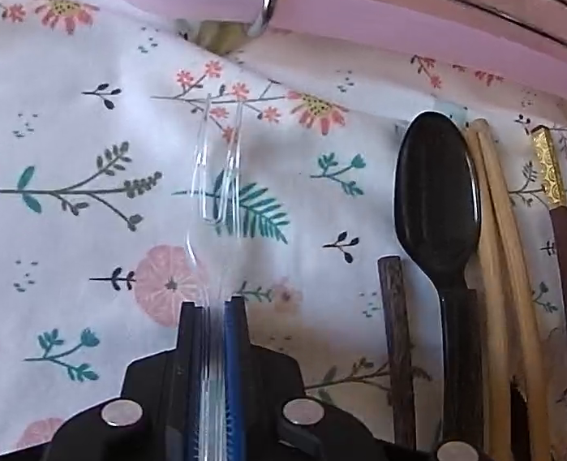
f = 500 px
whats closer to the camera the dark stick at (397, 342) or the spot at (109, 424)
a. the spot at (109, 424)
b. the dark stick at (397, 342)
a
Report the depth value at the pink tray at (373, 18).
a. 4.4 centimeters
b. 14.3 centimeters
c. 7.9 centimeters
b
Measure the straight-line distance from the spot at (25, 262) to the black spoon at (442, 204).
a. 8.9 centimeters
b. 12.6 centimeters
b
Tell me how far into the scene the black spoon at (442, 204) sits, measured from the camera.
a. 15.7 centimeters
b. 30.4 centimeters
a
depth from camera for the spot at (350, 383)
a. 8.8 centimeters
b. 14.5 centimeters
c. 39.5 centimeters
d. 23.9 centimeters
b
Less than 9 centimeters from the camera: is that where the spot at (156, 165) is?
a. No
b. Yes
a
